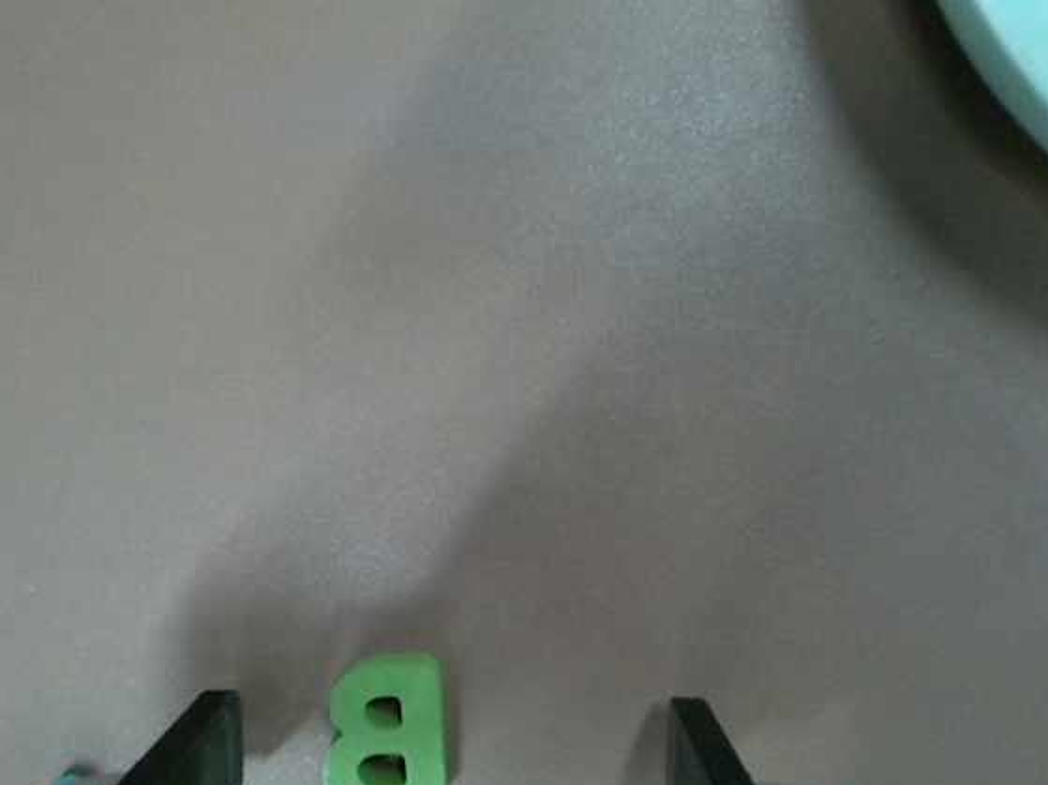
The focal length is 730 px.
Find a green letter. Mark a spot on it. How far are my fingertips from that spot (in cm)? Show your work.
Where the fingertips would meet: pixel (455, 732), depth ≈ 16.4 cm
Green letter: pixel (385, 767), depth ≈ 15.0 cm
Forward = object depth − fingertip depth = 15.0 − 16.4 = -1.4 cm
Right of the fingertips ≈ -1.4 cm
Down from the fingertips ≈ 0.2 cm
Total distance = √(forward² + right² + down²) = √((-1.4)² + (-1.4)² + 0.2²) = 2.0 cm
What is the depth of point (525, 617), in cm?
15.2
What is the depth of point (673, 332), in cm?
14.9
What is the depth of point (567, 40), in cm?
14.8
